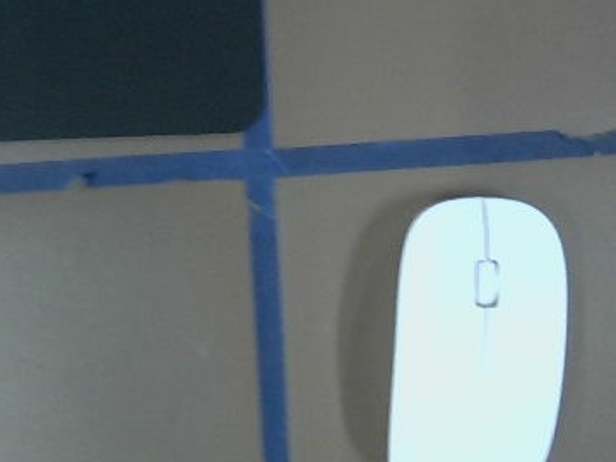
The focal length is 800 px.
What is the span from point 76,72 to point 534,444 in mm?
198

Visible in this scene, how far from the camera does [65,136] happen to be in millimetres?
263

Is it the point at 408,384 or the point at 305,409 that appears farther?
the point at 305,409

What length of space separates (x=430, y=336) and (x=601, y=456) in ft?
0.308

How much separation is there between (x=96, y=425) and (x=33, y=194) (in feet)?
0.279

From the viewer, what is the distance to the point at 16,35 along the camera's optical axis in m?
0.256

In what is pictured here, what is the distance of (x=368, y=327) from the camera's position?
0.927 ft

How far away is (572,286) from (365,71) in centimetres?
10.6

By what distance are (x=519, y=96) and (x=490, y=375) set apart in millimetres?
94

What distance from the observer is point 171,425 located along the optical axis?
11.19 inches

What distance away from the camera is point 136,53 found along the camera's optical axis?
26.0 cm

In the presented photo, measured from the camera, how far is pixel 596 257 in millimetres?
282

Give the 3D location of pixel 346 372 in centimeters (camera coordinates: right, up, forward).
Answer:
(1.4, -5.1, 28.5)

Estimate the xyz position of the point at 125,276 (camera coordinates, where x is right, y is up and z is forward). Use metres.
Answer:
(-0.063, -0.016, 0.274)

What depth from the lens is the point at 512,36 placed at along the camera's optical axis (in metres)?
0.267

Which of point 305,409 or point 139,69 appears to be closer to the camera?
point 139,69

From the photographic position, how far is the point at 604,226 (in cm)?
28.0

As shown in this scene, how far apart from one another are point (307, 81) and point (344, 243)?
5.6 cm

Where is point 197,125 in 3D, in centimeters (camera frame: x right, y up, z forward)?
(-3.6, 3.5, 26.5)

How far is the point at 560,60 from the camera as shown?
269 mm
